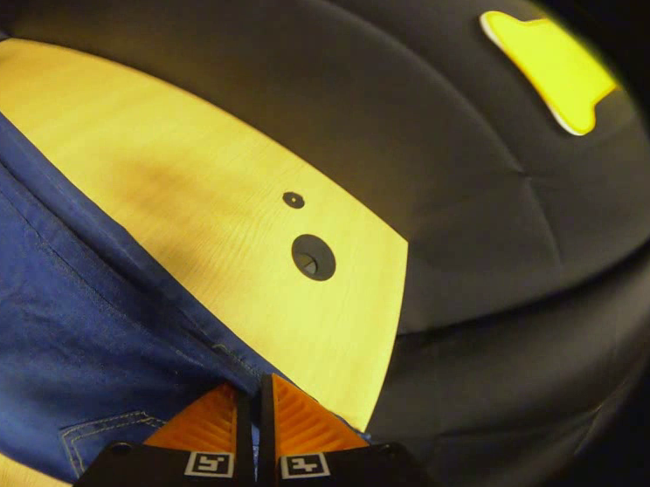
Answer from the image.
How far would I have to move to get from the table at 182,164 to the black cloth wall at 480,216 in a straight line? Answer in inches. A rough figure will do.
approx. 13 in
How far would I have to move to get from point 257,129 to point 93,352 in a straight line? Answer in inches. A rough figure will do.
approx. 13 in
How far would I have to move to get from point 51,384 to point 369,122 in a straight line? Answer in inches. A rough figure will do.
approx. 14 in
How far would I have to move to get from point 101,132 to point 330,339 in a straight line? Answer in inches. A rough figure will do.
approx. 12 in
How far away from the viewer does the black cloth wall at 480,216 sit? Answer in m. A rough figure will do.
approx. 0.30 m
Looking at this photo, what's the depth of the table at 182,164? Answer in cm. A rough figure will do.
approx. 23 cm
